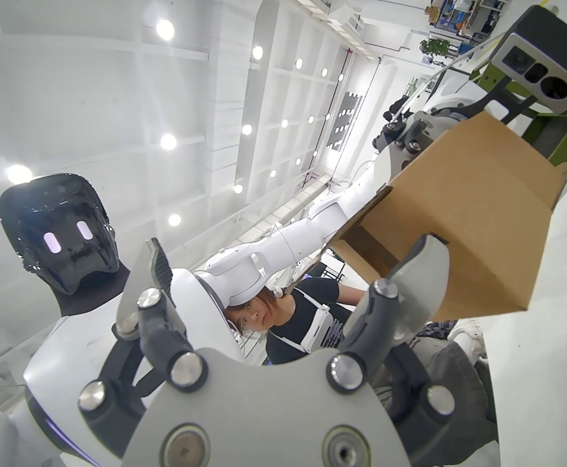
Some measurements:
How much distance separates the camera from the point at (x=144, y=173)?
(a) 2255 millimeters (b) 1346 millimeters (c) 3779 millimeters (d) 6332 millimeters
(c)

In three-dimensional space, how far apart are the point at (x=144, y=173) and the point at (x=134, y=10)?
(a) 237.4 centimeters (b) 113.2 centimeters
(a)

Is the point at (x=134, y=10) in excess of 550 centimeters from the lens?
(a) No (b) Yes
(a)

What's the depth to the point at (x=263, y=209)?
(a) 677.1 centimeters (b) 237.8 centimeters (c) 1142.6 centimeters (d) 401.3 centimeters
(a)

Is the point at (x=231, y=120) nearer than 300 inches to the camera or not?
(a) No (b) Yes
(b)

